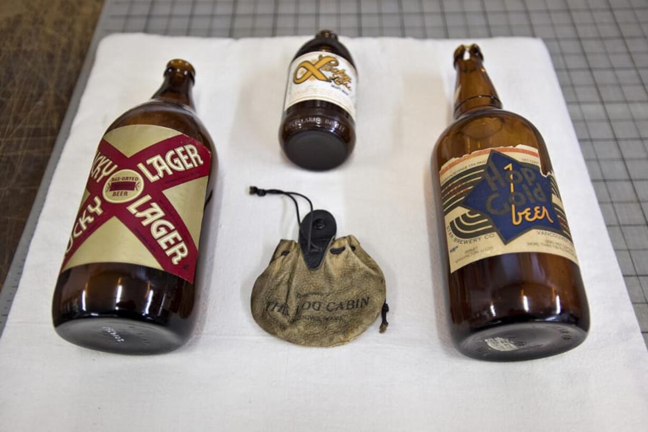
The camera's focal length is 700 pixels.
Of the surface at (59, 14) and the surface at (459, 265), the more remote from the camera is the surface at (59, 14).
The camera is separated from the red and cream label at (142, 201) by 51.0 cm.
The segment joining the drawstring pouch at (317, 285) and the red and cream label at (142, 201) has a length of 14.8 cm.
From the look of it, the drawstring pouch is 55.1 cm from the camera.
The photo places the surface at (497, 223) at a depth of 50.2 cm.
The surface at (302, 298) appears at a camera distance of 54.7 cm.
